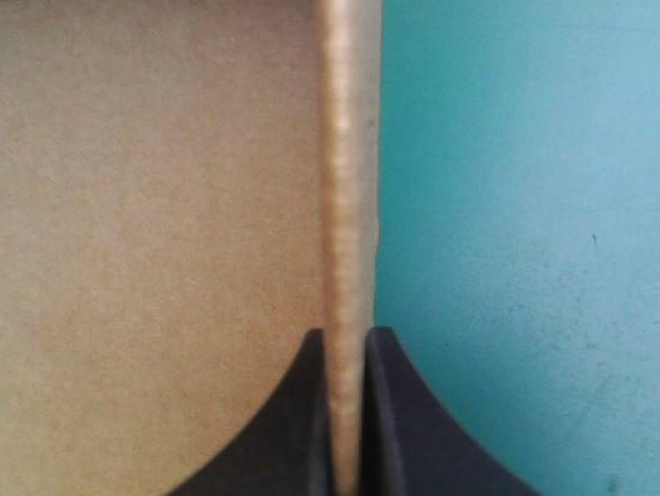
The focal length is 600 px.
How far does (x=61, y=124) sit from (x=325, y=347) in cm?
11.7

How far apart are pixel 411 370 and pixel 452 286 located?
31.5cm

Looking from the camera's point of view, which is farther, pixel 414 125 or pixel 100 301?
pixel 414 125

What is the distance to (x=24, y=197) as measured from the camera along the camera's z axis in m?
0.18

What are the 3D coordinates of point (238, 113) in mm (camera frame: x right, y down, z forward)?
(-26, -38, 169)

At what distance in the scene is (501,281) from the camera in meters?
0.40

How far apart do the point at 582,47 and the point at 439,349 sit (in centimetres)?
24.6

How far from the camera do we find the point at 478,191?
1.395ft

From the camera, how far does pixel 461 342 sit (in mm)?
394

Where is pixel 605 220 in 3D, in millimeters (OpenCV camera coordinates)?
(179, -18, 387)

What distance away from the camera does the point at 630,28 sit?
425 millimetres

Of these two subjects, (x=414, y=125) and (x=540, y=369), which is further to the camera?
(x=414, y=125)

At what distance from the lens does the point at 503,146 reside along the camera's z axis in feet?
1.41

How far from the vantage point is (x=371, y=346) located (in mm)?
110

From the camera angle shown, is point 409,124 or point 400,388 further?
point 409,124

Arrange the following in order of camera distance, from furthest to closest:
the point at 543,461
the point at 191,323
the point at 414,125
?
1. the point at 414,125
2. the point at 543,461
3. the point at 191,323

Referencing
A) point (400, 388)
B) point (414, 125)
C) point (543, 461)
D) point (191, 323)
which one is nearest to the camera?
point (400, 388)

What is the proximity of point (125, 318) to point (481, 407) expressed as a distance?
258 mm

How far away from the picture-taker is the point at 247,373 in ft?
0.61

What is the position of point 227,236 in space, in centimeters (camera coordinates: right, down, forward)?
(-3.0, -0.3, 17.8)

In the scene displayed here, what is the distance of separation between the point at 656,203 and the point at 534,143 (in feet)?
0.29

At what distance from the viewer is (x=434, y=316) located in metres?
0.41

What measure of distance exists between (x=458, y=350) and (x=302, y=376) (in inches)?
12.24
